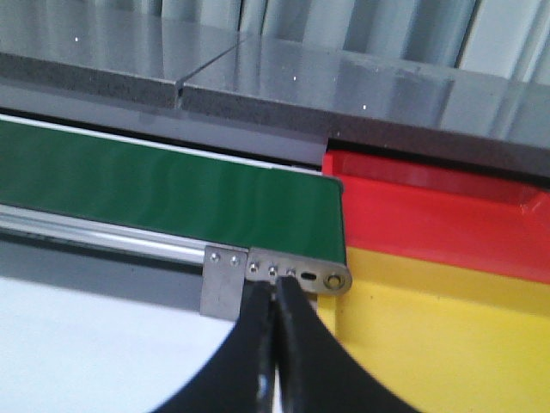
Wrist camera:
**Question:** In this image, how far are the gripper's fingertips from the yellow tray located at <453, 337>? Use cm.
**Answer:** 31 centimeters

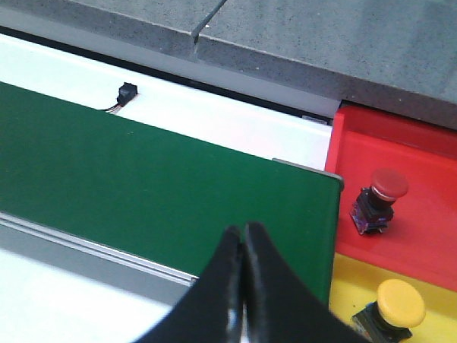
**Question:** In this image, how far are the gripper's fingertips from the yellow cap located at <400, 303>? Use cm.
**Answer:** 23 centimeters

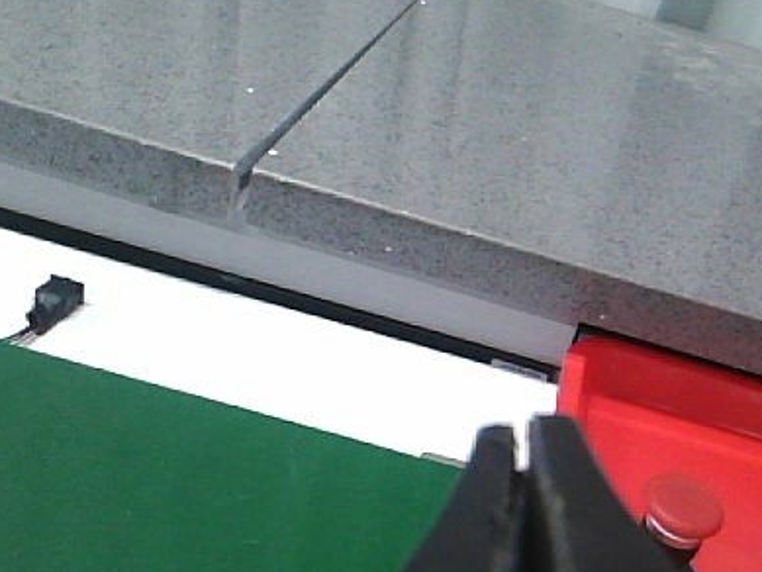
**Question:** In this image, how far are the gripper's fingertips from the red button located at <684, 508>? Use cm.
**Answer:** 34 centimeters

